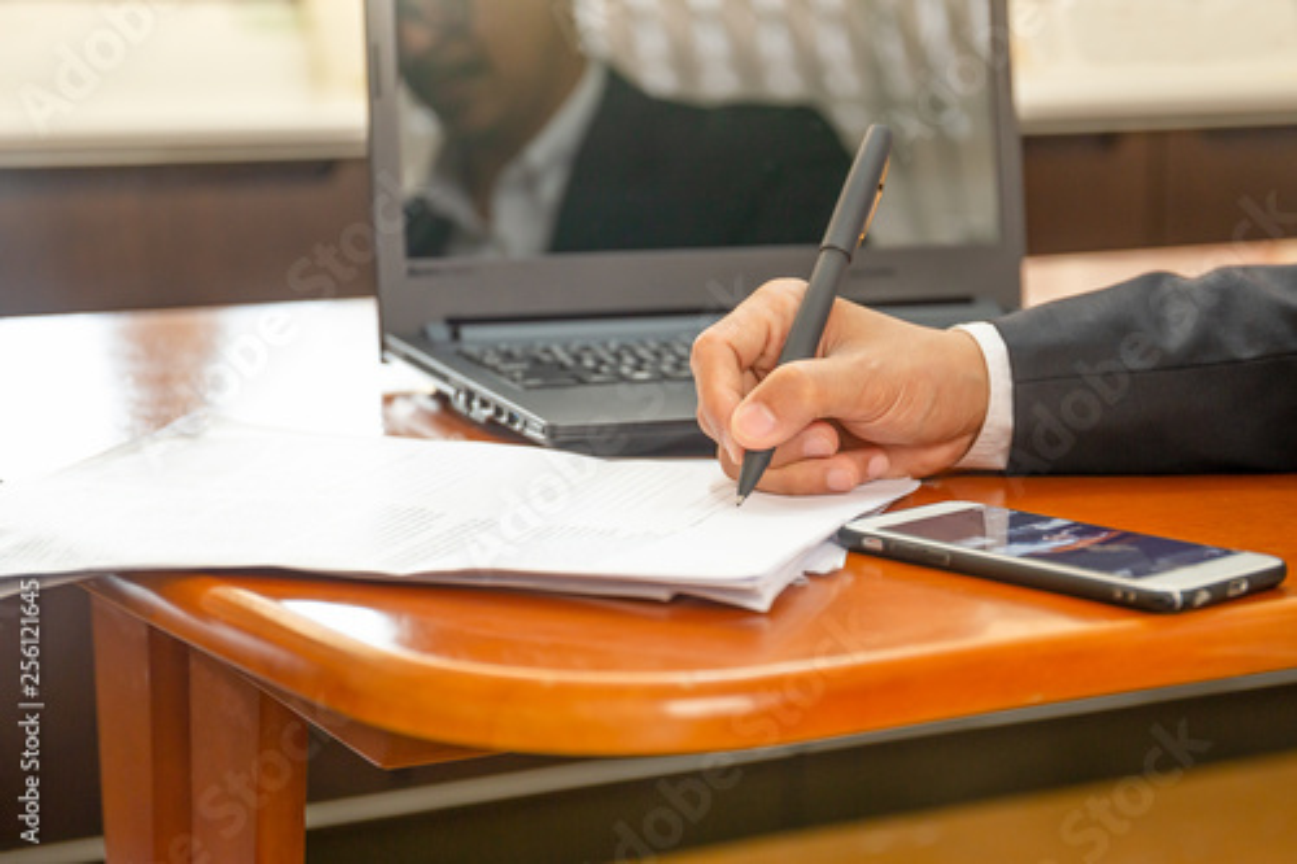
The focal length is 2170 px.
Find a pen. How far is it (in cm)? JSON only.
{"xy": [831, 268], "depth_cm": 80.9}
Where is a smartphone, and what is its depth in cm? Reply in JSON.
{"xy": [1062, 553], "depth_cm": 68.8}
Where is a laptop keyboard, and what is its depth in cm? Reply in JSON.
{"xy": [584, 361], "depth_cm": 98.4}
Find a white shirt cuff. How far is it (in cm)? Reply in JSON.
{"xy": [997, 406], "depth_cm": 83.8}
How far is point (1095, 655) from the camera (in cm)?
63.4
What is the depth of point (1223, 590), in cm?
65.7
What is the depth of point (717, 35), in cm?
111.1
